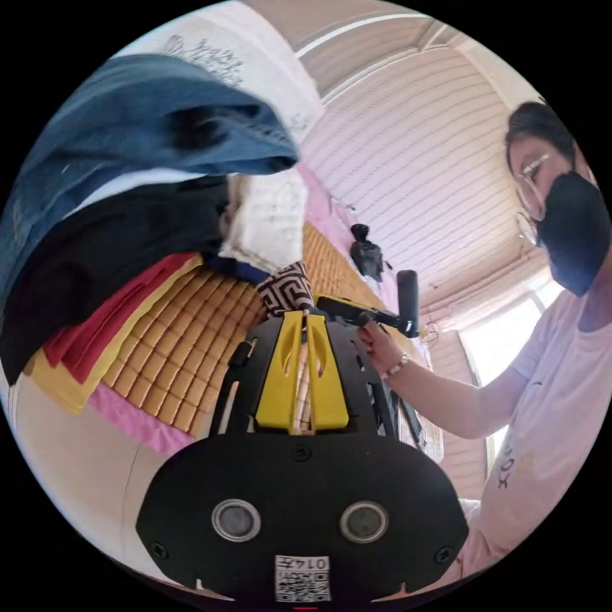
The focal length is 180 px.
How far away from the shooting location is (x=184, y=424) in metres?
0.169

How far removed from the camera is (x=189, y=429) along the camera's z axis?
17.1 cm
